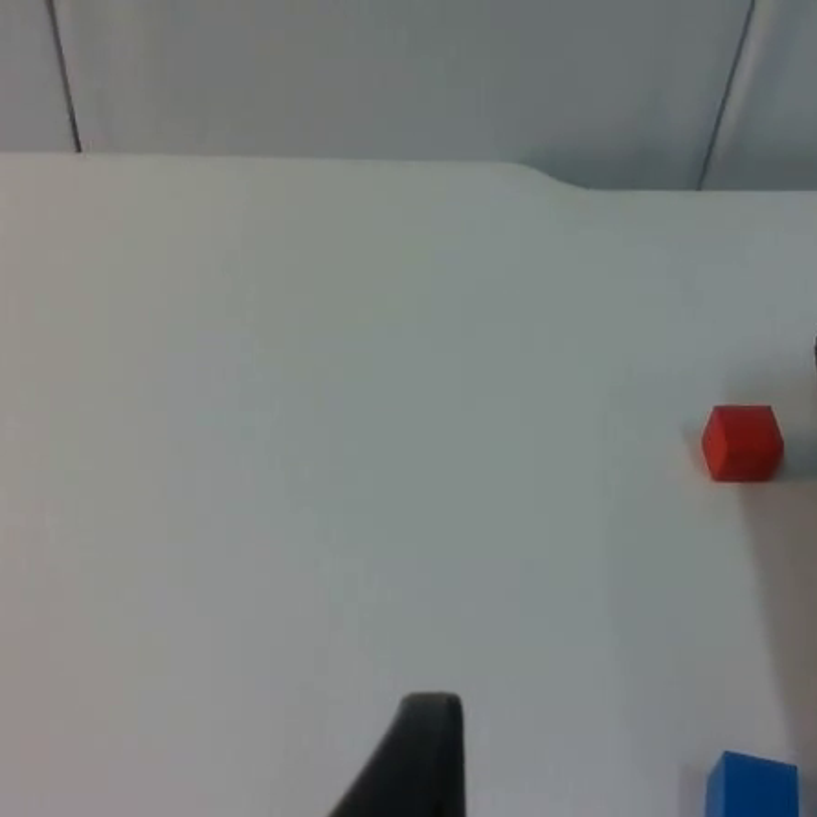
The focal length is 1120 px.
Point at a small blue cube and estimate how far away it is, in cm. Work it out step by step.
Pixel: (751, 803)
Opposite edges: (705, 795), (798, 816)
Apparent span = √((798 − 705)² + (816 − 795)²) = 95 px
Physical span ≈ 3.7 cm
Distance from the camera = focal length × physical span ÷ apparent span = 1120 × 3.7 ÷ 95 = 43.6 cm
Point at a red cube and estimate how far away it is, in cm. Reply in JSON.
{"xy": [744, 443], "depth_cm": 54.3}
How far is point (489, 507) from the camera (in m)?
0.535
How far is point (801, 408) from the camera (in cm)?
60.3
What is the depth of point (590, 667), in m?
0.483
